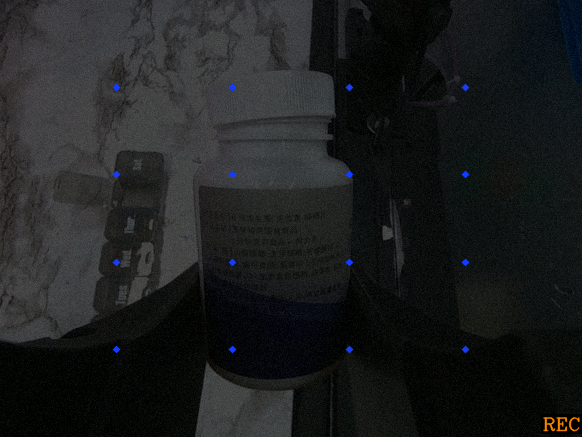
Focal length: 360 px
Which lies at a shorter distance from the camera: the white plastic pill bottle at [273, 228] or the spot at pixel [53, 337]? white plastic pill bottle at [273, 228]
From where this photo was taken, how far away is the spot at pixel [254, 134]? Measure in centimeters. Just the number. 9.3
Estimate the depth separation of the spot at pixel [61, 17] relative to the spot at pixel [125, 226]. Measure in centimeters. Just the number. 9.2
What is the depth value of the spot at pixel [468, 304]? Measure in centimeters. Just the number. 35.2
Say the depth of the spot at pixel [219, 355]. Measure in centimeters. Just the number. 10.8
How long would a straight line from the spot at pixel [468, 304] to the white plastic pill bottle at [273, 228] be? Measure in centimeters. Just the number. 32.6
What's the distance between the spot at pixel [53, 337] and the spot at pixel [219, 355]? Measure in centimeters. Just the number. 23.5
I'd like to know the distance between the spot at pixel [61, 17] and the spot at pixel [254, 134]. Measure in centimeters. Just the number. 42.5
